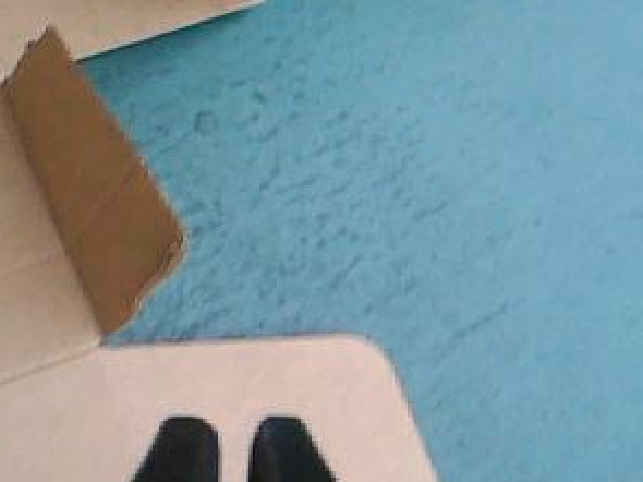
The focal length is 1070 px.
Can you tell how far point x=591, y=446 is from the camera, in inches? 16.8 in, roughly.
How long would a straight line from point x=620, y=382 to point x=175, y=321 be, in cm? Close to 17.8 cm.
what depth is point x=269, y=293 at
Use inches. Estimated at 15.4 in.
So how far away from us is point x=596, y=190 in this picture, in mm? Maybe 445 mm.
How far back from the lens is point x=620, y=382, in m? About 0.435 m from the camera.
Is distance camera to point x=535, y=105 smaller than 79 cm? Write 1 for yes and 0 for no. 1
